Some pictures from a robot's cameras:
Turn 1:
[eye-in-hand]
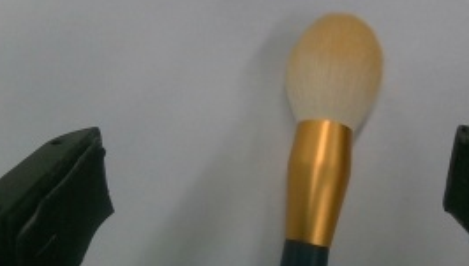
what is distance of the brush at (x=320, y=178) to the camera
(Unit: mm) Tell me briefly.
139 mm.
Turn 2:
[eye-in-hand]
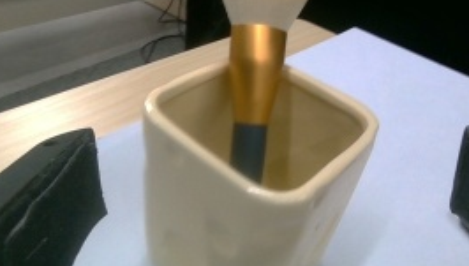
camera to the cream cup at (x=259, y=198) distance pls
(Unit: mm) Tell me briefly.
Its depth is about 123 mm.
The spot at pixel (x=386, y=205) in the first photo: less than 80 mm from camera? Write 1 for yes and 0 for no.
0
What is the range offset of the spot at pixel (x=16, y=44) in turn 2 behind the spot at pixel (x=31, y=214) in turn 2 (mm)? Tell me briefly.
It's 1382 mm farther away.
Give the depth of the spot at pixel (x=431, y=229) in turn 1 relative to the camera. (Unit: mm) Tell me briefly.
I'd estimate 161 mm.
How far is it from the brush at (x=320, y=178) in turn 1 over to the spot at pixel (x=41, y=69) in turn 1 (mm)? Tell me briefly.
Best guess: 132 mm.
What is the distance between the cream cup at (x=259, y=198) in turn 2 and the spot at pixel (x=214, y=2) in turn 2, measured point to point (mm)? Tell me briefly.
Looks like 1431 mm.
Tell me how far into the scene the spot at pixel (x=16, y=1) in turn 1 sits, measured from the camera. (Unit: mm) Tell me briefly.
Depth: 183 mm.
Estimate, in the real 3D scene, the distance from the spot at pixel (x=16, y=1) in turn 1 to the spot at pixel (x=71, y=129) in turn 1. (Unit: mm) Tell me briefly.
Somewhere around 74 mm.
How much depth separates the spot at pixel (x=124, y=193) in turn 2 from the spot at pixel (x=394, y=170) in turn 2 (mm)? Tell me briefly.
It's 55 mm farther away.
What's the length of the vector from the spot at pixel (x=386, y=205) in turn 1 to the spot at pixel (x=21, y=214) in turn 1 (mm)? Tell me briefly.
I'd say 143 mm.
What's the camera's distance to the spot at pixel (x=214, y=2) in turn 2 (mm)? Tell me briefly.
Around 1452 mm.
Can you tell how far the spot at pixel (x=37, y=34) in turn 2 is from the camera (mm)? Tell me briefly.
Somewhere near 1518 mm.
